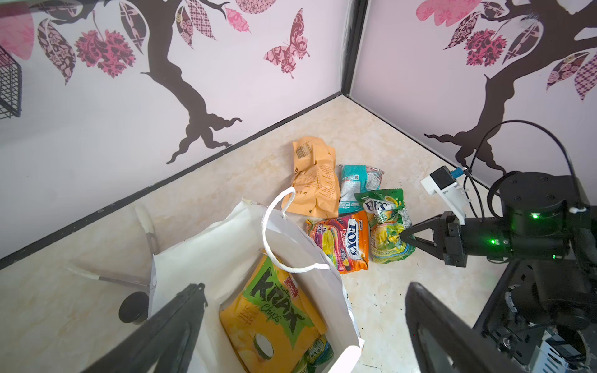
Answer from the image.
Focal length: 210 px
How would you describe where the yellow chips packet at <272, 323> is, relative to the fingers, on all three gripper axes?
(A) left 4.8cm; down 28.6cm; forward 15.7cm (B) right 4.8cm; down 28.6cm; forward 15.7cm (C) right 4.8cm; up 28.6cm; forward 15.7cm (D) left 4.8cm; up 28.6cm; forward 15.7cm
-> A
Check: the green packet at <382, 202> lies to the left of the end effector?
(A) Yes (B) No
-> B
Along the gripper's pointing direction, would the green packet at <382, 202> lie beyond a 20cm advance?
(A) No (B) Yes
-> B
